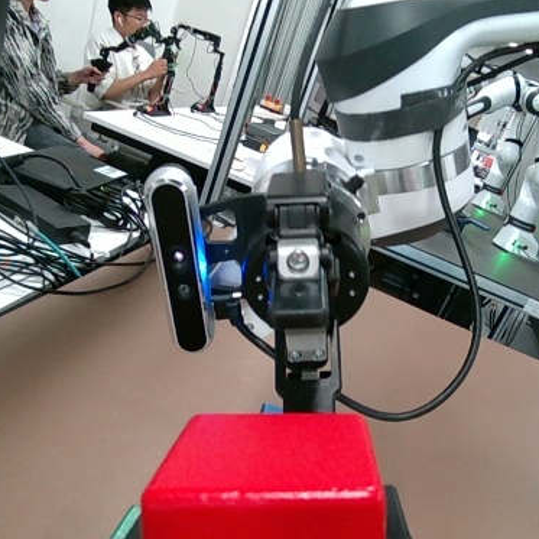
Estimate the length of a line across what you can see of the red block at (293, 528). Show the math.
Real span: about 4.9 cm
Edge pixels: (142, 528), (385, 528)
Span in the image = 385 - 142 = 243 px
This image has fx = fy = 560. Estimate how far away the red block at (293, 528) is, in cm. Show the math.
Distance from the camera = focal length * real span / span in the image = 560 * 4.9 / 243 = 11.3 cm
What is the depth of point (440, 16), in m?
0.345
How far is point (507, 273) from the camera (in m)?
2.153
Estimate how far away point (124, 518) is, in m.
0.494
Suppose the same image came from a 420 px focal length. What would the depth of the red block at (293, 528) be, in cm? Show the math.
Distance from the camera = focal length * real span / span in the image = 420 * 4.9 / 243 = 8.5 cm
